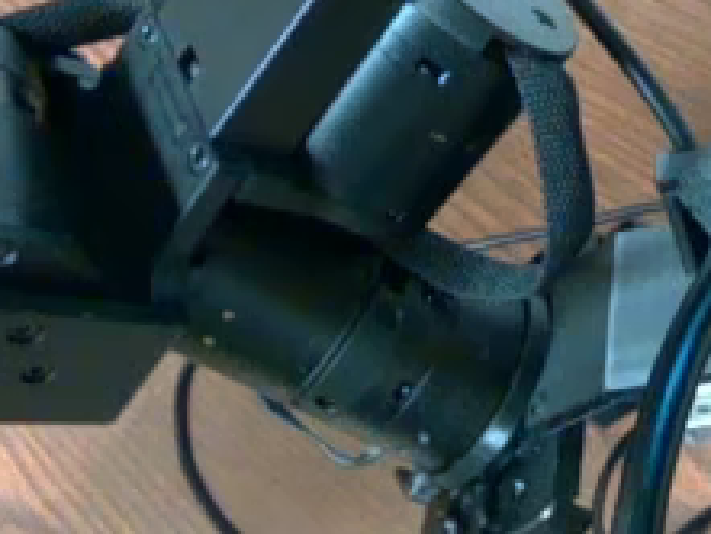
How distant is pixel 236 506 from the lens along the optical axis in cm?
50.3

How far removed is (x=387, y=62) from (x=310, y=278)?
0.058m

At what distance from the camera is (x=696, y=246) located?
0.813 feet

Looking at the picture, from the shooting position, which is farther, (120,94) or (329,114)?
(120,94)

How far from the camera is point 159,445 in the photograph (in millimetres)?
540

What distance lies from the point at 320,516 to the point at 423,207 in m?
0.268

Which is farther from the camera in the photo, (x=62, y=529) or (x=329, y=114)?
(x=62, y=529)

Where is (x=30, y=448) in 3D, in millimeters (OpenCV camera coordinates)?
(-161, 95, 582)

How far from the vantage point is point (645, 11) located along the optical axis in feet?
1.617

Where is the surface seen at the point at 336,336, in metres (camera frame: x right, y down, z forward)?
(-0.003, 0.017, 0.256)

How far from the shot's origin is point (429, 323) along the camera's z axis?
0.263 meters

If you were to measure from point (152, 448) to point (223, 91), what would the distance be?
13.86 inches

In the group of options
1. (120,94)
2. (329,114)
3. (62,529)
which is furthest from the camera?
(62,529)

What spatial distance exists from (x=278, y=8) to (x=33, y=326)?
75mm

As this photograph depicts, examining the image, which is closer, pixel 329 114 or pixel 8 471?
pixel 329 114

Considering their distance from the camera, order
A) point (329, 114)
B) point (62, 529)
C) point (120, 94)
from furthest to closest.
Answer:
point (62, 529) → point (120, 94) → point (329, 114)

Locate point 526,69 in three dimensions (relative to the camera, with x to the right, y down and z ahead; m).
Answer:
(0.036, -0.041, 0.220)

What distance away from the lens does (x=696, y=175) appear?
257 millimetres

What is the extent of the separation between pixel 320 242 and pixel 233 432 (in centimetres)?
28.5

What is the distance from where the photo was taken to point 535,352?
0.271 metres

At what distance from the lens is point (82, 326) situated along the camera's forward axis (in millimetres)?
216

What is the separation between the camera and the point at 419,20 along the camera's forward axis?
0.213 metres
